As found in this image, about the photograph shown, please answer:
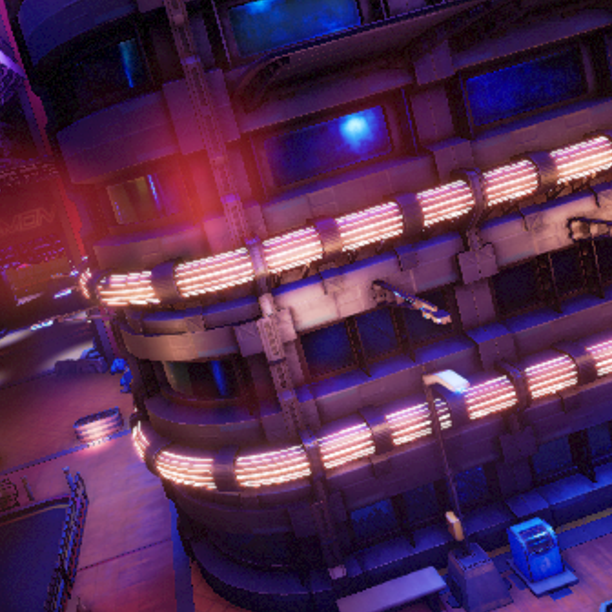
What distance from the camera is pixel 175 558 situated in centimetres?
1844

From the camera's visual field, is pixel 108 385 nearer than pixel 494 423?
No

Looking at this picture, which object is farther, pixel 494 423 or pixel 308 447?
pixel 494 423

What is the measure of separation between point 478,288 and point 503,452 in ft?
13.3

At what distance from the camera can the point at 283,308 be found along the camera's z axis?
1342cm

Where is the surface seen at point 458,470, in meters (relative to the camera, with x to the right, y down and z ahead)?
(3.55, 3.92, 15.67)

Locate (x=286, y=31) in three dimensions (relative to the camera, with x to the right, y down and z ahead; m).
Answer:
(-0.47, -6.25, 12.70)

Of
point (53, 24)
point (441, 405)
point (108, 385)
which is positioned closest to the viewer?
point (53, 24)

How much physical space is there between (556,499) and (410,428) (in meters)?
5.21

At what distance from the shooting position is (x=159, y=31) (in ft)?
38.0

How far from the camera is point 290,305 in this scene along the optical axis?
13.5 metres

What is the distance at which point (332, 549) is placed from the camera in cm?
1516

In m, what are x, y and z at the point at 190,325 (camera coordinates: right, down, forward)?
(-2.74, 0.39, 13.36)

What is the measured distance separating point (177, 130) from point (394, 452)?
30.3 feet

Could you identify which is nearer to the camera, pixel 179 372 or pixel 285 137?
pixel 285 137

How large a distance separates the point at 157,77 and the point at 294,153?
3.57 meters

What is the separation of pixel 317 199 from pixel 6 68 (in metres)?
22.6

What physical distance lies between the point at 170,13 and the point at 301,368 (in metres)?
8.54

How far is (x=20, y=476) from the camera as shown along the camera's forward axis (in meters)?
25.6

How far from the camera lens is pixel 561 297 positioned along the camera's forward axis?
15933mm

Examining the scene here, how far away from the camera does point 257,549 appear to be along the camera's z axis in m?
16.1

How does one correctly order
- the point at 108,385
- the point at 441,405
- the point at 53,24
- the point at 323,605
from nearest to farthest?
1. the point at 53,24
2. the point at 441,405
3. the point at 323,605
4. the point at 108,385

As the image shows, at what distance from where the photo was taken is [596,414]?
16324 mm
